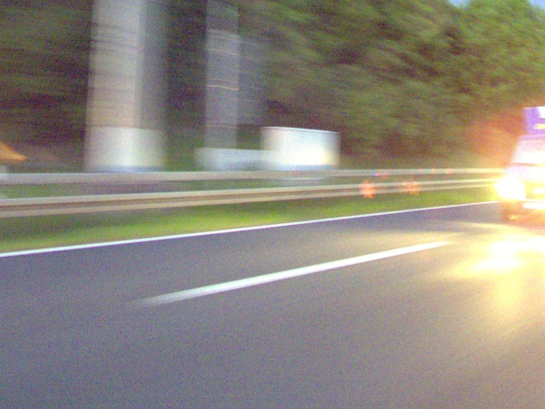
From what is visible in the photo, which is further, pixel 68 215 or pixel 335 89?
pixel 335 89

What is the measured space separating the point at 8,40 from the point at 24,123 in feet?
9.32

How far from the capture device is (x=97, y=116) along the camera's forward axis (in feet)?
50.2

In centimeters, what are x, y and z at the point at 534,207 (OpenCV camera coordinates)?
(622, 1, 1450)

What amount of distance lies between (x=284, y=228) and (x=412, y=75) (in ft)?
72.7

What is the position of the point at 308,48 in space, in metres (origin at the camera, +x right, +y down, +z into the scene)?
(1.69, -7.22, 26.66)

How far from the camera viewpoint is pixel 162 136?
18471mm

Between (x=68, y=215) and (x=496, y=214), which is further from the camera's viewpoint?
(x=496, y=214)

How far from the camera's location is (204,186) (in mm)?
14137

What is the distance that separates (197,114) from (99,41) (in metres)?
5.88

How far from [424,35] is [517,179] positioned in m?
19.0

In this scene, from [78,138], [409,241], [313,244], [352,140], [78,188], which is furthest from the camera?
[352,140]

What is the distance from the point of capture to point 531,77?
1395 inches

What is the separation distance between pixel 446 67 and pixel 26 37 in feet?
89.3

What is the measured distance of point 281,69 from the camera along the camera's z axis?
22727 millimetres

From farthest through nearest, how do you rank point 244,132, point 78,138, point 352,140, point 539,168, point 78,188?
point 352,140
point 244,132
point 78,138
point 539,168
point 78,188

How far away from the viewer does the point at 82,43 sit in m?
14.6

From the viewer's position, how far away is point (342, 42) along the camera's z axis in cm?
2717

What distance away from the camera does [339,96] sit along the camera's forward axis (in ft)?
84.3

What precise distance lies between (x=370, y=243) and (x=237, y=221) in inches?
139

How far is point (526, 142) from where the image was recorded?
1567 cm

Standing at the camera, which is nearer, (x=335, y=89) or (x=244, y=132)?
(x=244, y=132)

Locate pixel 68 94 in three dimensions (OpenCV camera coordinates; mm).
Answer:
(-5650, -2908, 14528)
